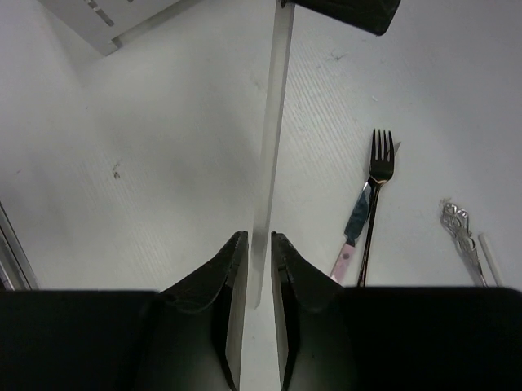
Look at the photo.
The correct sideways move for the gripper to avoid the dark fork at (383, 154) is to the left.
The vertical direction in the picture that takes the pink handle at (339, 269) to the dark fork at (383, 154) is up.
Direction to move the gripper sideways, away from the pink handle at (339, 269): left.
